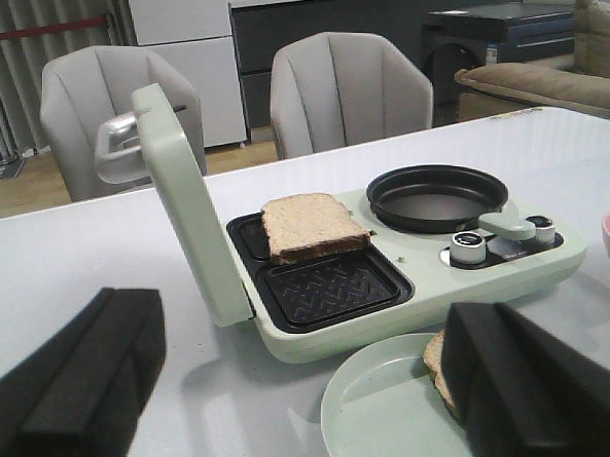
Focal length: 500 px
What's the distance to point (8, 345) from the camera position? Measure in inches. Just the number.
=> 21.6
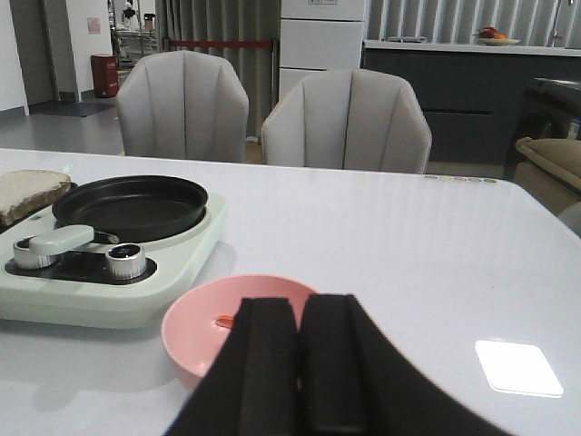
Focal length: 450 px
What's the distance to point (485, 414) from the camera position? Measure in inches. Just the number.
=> 13.4
